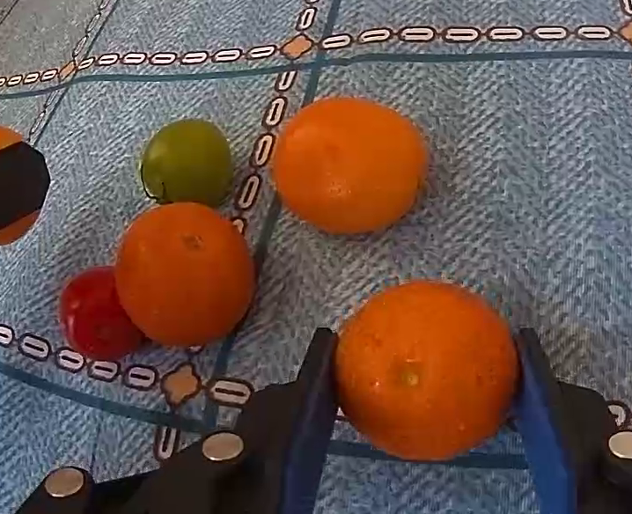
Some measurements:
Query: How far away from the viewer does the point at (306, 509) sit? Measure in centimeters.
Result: Maybe 8.5 centimeters.
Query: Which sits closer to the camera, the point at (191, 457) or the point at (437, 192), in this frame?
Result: The point at (191, 457) is nearer the lens.
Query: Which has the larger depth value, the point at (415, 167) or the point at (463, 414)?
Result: That would be the point at (415, 167).
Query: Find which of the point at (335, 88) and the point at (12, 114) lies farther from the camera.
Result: I'd go with the point at (12, 114).
